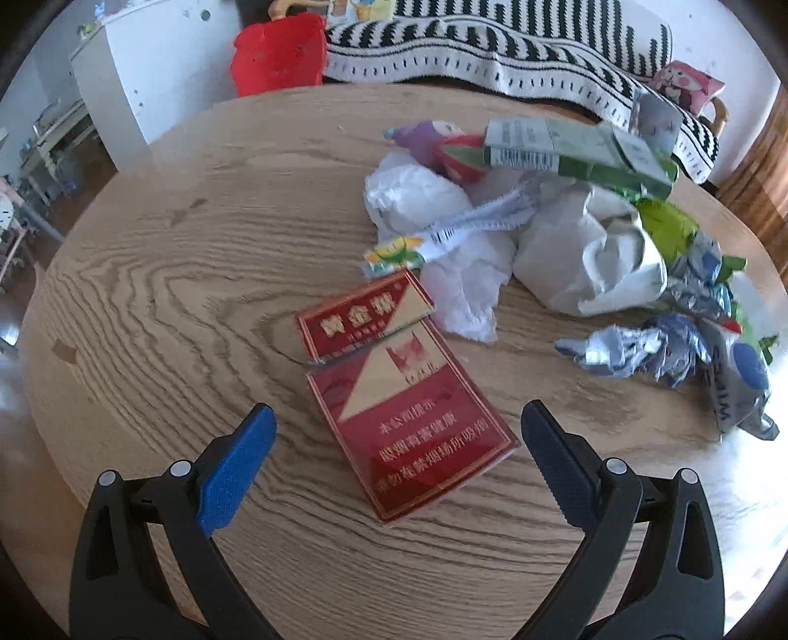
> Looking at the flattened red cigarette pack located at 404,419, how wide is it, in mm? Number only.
52
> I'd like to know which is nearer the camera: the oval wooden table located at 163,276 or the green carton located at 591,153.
green carton
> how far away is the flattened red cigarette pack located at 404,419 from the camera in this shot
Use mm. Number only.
102
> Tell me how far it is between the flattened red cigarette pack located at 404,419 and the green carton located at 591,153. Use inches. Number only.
6.0
